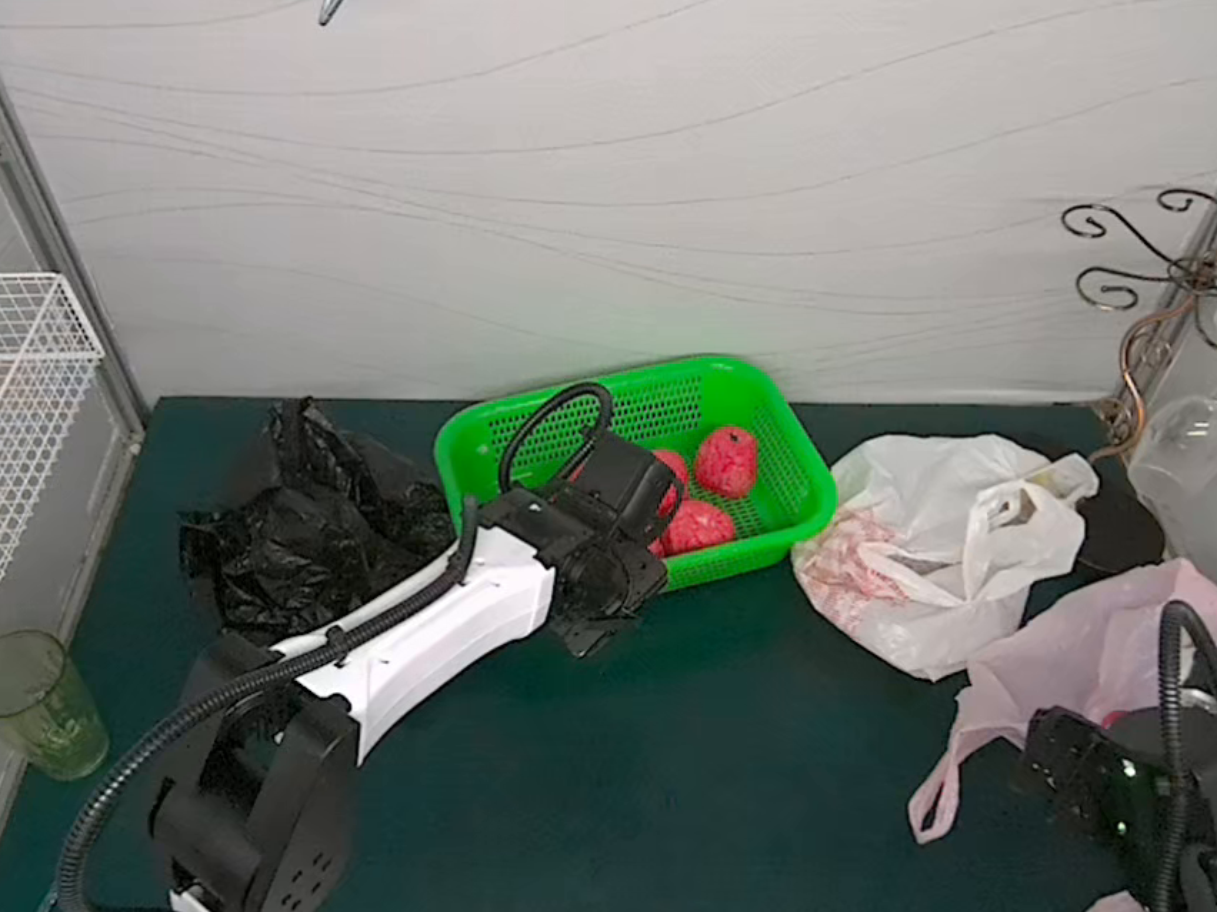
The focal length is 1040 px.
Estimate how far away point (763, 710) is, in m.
1.018
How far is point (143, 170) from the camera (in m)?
1.020
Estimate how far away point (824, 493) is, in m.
1.055
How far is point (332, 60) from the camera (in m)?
0.949
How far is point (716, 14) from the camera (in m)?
0.916
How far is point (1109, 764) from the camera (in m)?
0.559
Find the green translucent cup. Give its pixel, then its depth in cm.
(24, 677), 85.7 cm
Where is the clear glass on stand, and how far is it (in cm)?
(1193, 436), 89.2 cm
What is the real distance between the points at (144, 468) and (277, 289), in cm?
27.4
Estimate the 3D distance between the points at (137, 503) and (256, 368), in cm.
20.3
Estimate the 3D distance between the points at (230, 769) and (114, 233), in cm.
75.1
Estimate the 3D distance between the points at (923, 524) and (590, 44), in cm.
55.6
